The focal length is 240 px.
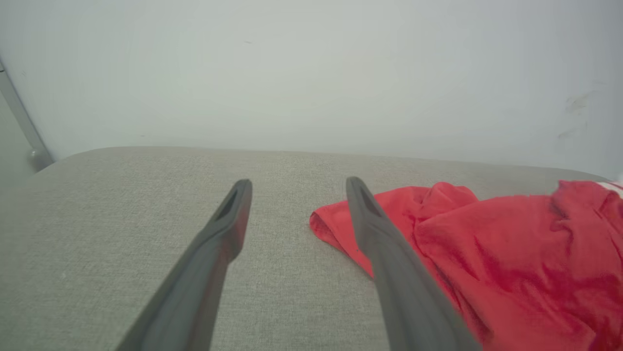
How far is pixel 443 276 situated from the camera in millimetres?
206

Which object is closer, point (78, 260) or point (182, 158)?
point (78, 260)

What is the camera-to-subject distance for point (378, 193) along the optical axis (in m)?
0.329

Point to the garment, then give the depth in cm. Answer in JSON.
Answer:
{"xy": [486, 254], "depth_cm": 19.0}

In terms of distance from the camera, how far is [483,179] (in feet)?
1.286

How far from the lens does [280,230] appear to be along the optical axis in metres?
0.258

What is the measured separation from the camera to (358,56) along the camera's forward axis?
0.512 m

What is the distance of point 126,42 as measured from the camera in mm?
481

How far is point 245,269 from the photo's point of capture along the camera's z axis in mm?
216

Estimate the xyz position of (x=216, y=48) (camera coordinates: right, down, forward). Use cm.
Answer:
(-19.5, -25.4, 49.4)

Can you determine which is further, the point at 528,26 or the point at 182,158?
the point at 528,26

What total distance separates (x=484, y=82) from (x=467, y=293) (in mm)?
559

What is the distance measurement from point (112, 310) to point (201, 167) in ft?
0.708

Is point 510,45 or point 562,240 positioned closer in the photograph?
point 562,240

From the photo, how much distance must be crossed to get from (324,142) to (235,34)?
1.018 ft

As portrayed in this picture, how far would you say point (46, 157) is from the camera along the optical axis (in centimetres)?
60.7

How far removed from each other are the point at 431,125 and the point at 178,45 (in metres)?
0.615

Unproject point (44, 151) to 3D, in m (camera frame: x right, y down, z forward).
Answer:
(-0.711, -0.045, 0.598)
